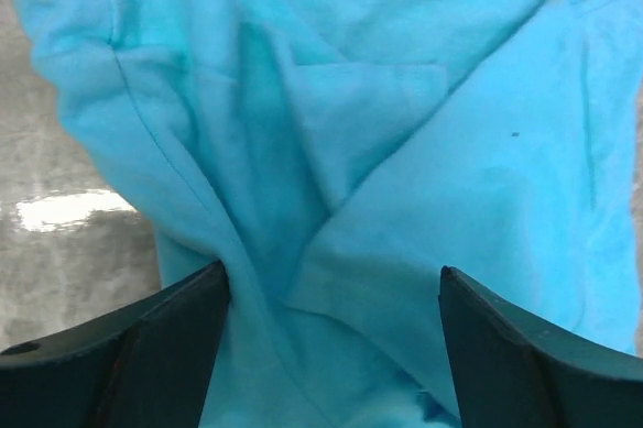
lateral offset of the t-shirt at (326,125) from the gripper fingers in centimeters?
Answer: Left 0.4 cm
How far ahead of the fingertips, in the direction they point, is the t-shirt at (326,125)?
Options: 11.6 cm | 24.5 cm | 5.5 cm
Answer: 5.5 cm
